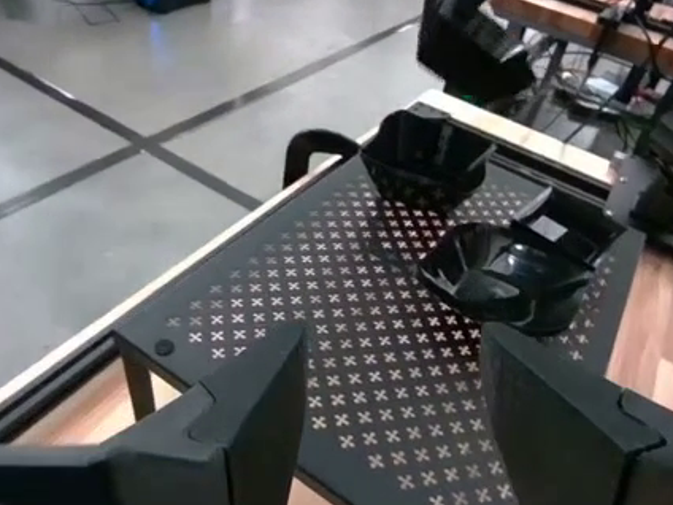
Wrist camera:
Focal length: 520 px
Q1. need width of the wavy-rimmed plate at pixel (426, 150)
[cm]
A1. The wavy-rimmed plate at pixel (426, 150): about 9.5 cm.

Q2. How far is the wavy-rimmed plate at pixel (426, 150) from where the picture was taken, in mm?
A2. Approximately 413 mm.

